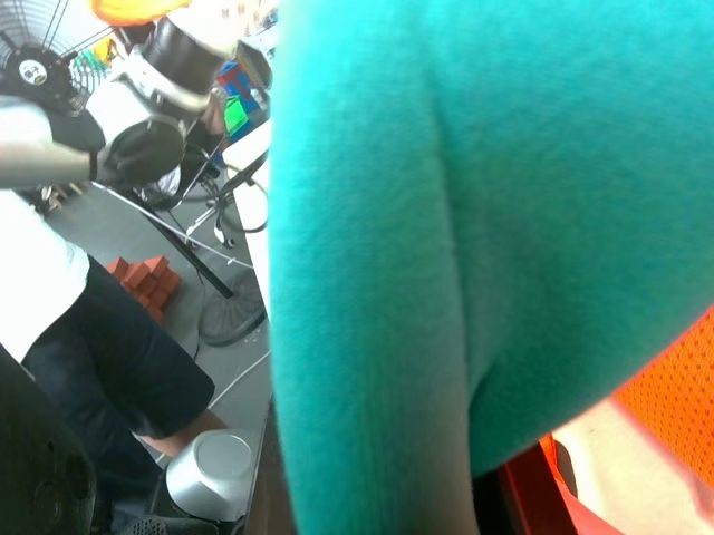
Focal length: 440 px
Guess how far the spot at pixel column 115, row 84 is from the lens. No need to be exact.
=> 34 centimeters
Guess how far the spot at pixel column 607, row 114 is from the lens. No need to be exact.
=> 5 centimeters
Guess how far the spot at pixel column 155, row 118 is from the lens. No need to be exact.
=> 34 centimeters
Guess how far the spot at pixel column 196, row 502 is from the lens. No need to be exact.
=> 40 centimeters
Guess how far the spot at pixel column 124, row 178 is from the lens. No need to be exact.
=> 35 centimeters
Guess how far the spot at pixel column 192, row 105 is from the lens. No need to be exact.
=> 35 centimeters
